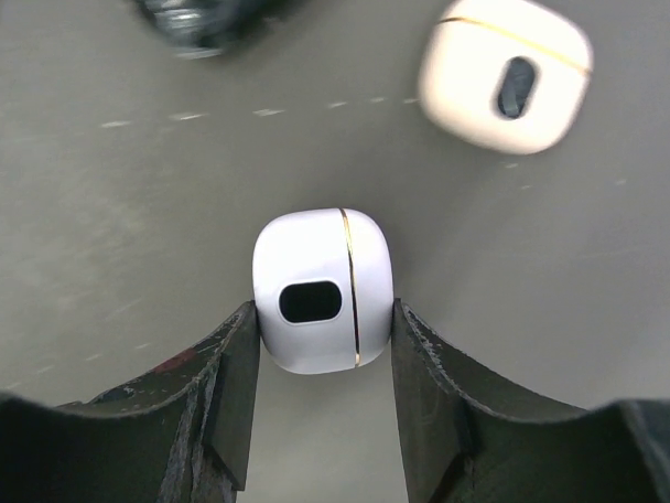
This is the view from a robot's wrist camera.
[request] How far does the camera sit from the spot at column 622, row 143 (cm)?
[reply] Somewhere near 16.8cm.
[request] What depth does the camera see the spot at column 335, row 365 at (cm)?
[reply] Around 13.8cm.
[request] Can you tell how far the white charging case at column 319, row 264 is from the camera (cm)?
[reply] Looks like 12.9cm.
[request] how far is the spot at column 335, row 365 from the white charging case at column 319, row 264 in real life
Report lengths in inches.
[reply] ~1.3in
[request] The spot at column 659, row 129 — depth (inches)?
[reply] It's about 6.7in away.
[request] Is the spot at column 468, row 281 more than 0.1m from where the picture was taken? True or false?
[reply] True
